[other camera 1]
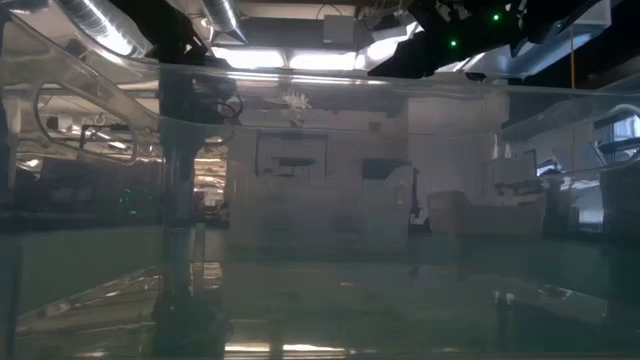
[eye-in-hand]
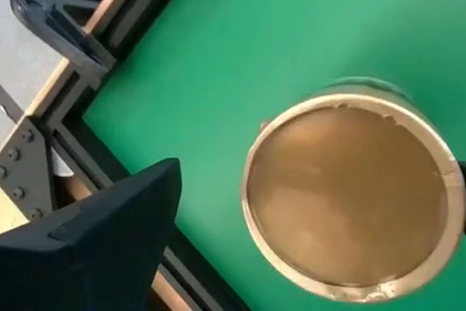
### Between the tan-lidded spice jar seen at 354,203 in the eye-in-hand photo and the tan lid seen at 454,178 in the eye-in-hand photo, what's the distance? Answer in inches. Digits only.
1.0

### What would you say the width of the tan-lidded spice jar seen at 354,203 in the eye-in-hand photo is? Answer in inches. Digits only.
2.2

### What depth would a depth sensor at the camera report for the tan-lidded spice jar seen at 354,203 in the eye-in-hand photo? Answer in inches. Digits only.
3.7

